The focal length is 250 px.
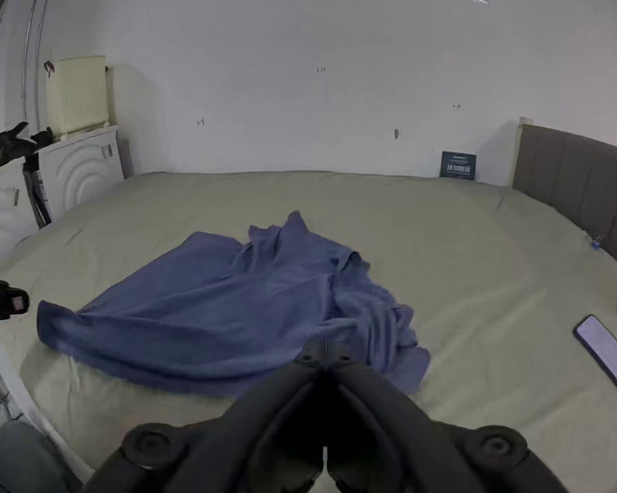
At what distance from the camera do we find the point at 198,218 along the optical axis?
25.55 inches

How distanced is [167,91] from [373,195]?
1.256m

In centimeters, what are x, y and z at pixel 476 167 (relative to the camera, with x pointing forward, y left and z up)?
(95.7, -78.6, 36.8)

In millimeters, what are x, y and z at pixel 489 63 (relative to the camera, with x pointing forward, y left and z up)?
(696, -781, 801)

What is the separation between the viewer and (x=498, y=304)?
0.315 m

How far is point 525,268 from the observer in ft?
1.215

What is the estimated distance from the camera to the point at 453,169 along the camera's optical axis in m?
0.994

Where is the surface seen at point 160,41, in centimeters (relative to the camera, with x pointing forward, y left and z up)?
(92.3, 86.6, 112.0)

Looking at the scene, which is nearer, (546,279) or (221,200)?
(546,279)

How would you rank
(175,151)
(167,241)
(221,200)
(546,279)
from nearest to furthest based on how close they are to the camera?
(546,279) < (167,241) < (221,200) < (175,151)

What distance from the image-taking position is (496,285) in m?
0.351

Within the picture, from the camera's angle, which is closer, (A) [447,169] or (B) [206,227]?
(B) [206,227]

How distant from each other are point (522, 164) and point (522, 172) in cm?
3.5

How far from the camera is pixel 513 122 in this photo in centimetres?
78.7

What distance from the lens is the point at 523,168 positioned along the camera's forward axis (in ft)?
2.483

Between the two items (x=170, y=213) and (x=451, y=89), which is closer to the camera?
(x=170, y=213)

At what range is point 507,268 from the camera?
0.382 m

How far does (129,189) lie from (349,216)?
1.035 m

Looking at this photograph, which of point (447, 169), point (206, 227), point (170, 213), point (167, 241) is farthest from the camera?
point (447, 169)

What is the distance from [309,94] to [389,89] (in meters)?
0.356

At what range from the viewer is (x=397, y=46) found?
0.783 m

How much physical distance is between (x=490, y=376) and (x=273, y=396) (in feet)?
0.972

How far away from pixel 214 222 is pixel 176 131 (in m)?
0.946
